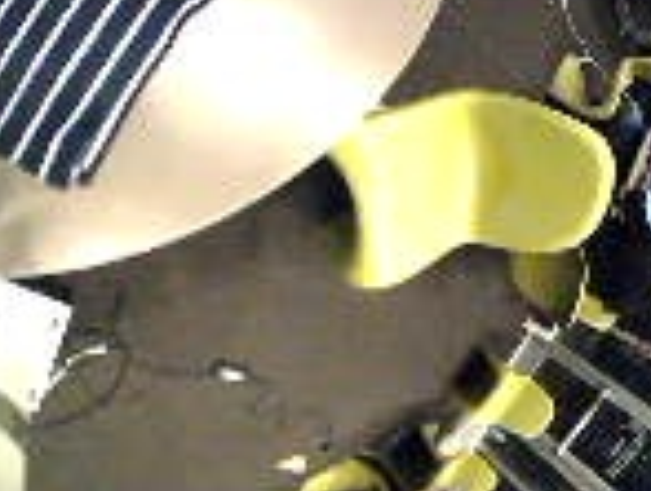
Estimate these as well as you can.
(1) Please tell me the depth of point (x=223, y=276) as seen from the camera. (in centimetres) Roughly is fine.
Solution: 121 centimetres
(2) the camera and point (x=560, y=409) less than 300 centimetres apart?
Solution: no
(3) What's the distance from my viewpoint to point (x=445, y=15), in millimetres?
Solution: 1195 millimetres
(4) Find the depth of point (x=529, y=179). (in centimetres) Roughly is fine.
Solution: 83 centimetres
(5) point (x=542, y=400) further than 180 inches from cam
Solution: no
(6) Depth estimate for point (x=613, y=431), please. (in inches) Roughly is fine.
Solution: 145 inches
